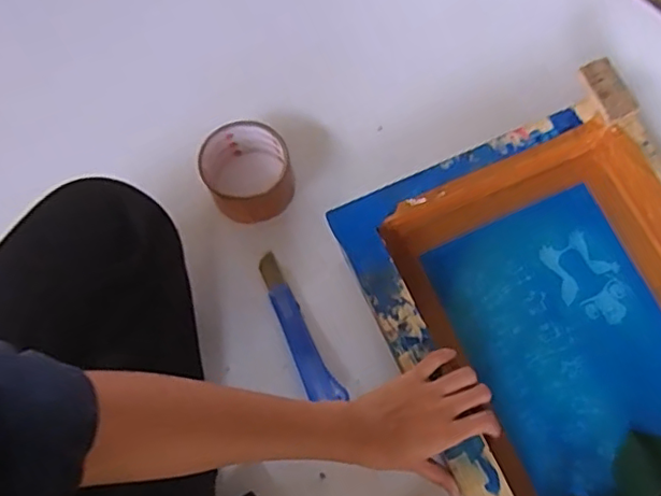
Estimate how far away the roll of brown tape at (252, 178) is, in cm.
60.7
